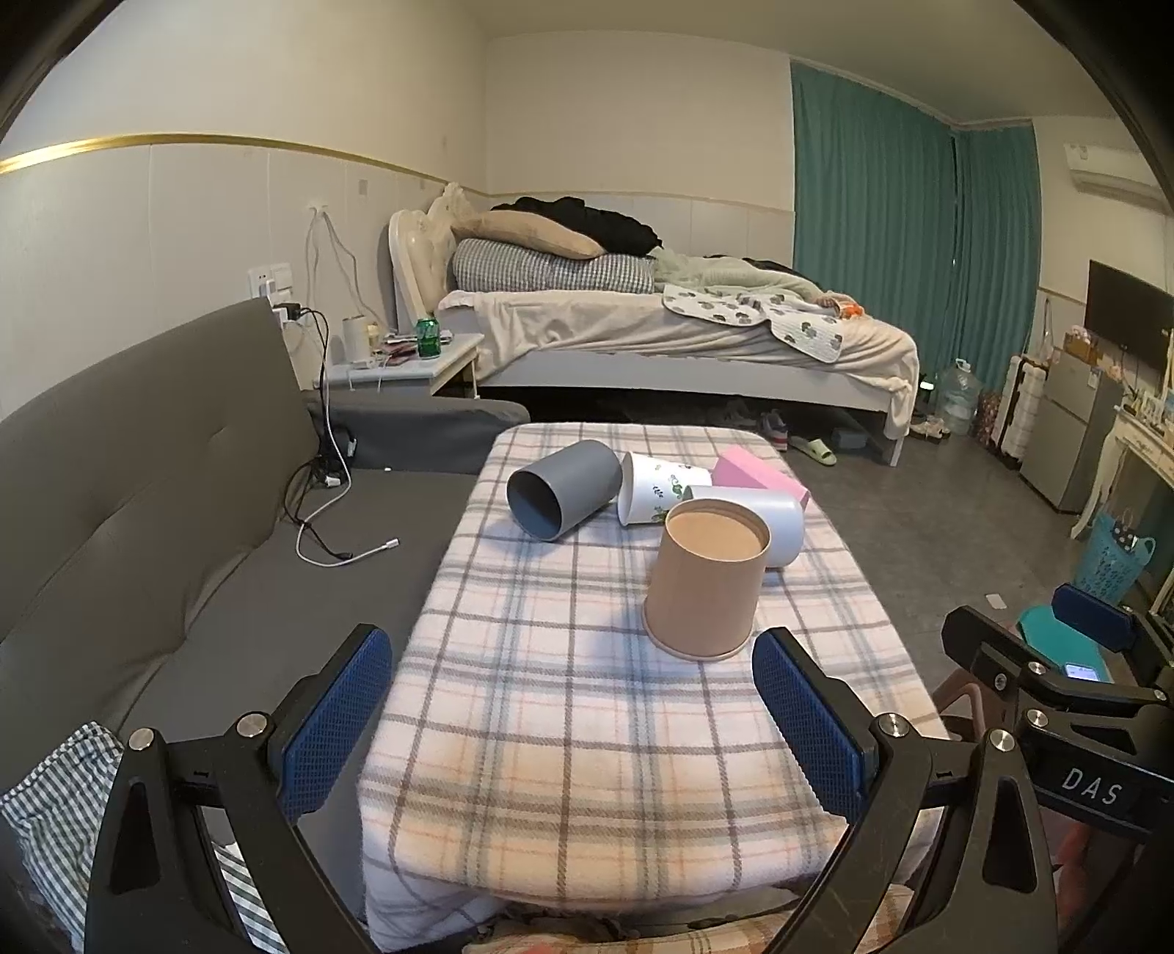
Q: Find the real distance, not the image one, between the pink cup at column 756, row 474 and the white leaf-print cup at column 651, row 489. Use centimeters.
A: 11.2 centimetres
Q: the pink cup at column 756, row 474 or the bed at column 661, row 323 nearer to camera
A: the pink cup
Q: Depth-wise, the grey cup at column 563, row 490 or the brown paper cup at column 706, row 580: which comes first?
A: the brown paper cup
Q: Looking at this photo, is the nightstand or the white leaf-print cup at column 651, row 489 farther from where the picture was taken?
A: the nightstand
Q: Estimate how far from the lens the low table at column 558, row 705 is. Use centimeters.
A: 26.9 centimetres
